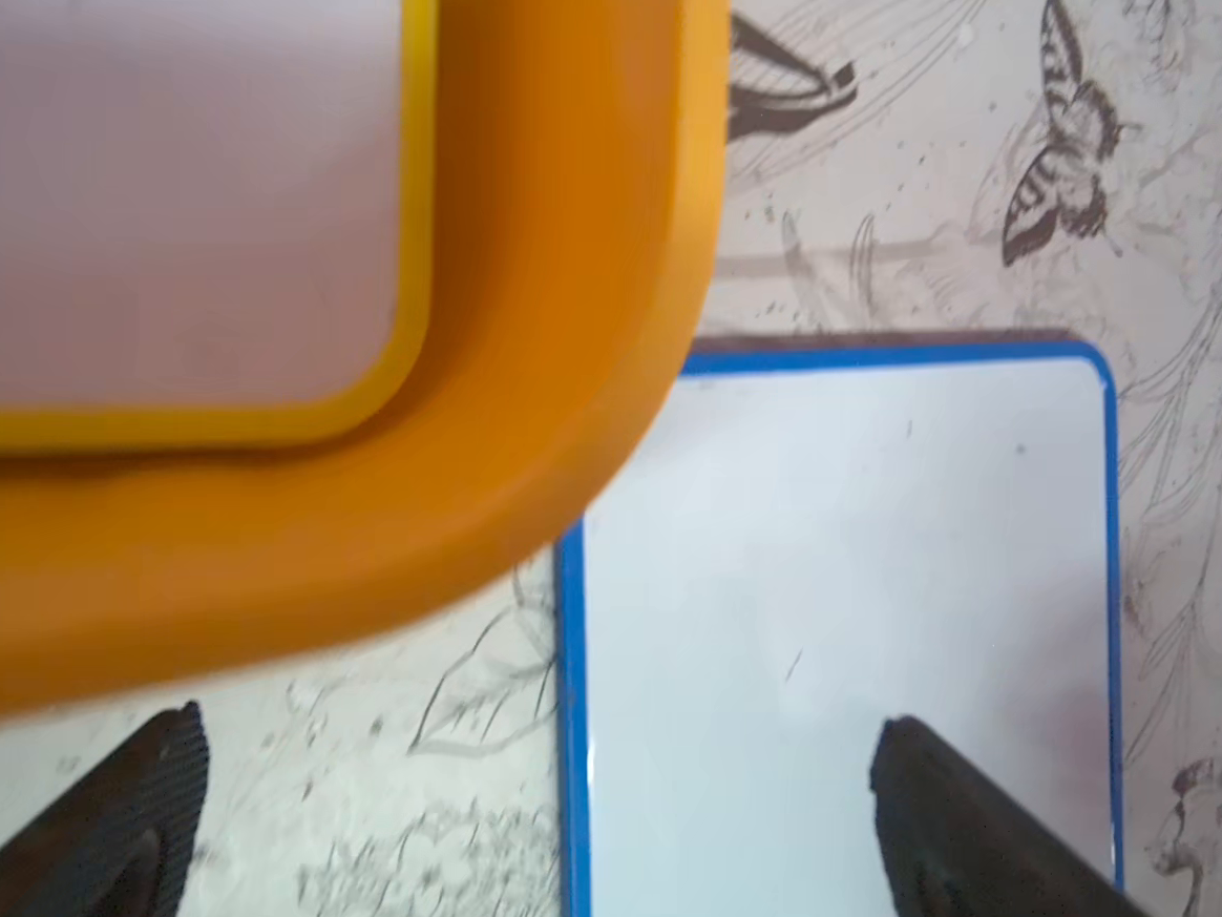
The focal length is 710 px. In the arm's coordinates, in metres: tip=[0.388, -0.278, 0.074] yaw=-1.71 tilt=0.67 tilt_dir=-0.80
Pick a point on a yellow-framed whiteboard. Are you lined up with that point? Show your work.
Yellow-framed whiteboard: at (5, 64)
Going straight down, the gripper lands at: (424, 626)
Offset right in the picture ≈ -0.072 m
Offset up in the picture ≈ 0.097 m
Picture right, in the arm's axes = (cos(yaw), sin(yaw)) = (cos(-1.71), sin(-1.71)) = (-0.139, -0.990)
Picture up, in the arm's axes = (-sin(yaw), cos(yaw)) = (0.990, -0.139)
Move = offset right × picture right + offset up × picture up = -0.072 × (-0.139, -0.990) + 0.097 × (0.990, -0.139) = (0.106, 0.058) m
New position = tip + move = (0.388, -0.278) + (0.106, 0.058) = (0.494, -0.220) m
Distance to move = √(0.106² + 0.058²) = 0.121 m
Lined up (within 0.02 m)? 0.121 ≥ 0.02, so no
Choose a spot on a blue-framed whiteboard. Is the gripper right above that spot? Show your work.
Blue-framed whiteboard: at (844, 557)
Going straight down, the gripper lands at: (424, 626)
Offset right in the picture ≈ 0.119 m
Offset up in the picture ≈ 0.002 m
Picture right, in the arm's axes = (cos(yaw), sin(yaw)) = (cos(-1.71), sin(-1.71)) = (-0.139, -0.990)
Picture up, in the arm's axes = (-sin(yaw), cos(yaw)) = (0.990, -0.139)
Move = offset right × picture right + offset up × picture up = 0.119 × (-0.139, -0.990) + 0.002 × (0.990, -0.139) = (-0.015, -0.118) m
New position = tip + move = (0.388, -0.278) + (-0.015, -0.118) = (0.373, -0.396) m
Distance to move = √((-0.015)² + (-0.118)²) = 0.119 m
Lined up (within 0.02 m)? 0.119 ≥ 0.02, so no
